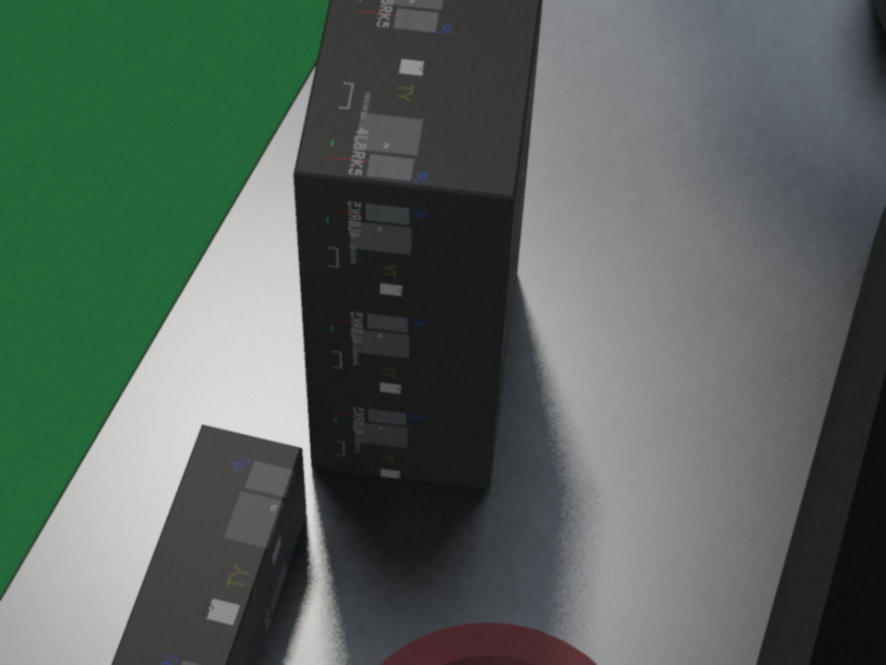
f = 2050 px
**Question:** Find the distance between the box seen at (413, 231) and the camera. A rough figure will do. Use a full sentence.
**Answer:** From the viewpoint of this photo, the box seen at (413, 231) is 24 inches away.

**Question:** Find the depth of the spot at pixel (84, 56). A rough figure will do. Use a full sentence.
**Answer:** From where the picture was taken, the spot at pixel (84, 56) is about 82 inches away.

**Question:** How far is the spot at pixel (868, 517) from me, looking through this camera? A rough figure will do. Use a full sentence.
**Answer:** Measured from the camera, the spot at pixel (868, 517) is 29 inches away.

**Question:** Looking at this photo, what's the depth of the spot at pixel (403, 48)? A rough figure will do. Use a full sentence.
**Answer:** The z-distance from the camera to the spot at pixel (403, 48) is 24 inches.

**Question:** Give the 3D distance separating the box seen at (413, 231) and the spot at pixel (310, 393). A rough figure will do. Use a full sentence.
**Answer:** Between the box seen at (413, 231) and the spot at pixel (310, 393), the distance is 4 inches.

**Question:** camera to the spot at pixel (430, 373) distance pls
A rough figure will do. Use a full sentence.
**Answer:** The camera is separated from the spot at pixel (430, 373) by 27 inches.

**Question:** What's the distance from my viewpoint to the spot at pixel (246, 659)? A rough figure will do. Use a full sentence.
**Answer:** The estimated depth of the spot at pixel (246, 659) from the camera is 27 inches.

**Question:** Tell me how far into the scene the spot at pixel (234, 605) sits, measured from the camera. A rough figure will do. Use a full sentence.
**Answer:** The distance between the camera and the spot at pixel (234, 605) comes out to 26 inches.

